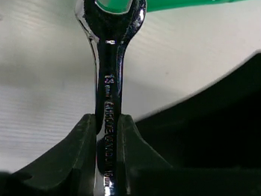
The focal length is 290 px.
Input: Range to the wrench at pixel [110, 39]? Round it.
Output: around 0.13 metres
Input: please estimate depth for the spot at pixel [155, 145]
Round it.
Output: around 0.16 metres
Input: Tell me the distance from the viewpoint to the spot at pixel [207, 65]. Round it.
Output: around 0.32 metres
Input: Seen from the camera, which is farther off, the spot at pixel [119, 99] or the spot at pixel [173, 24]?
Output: the spot at pixel [173, 24]
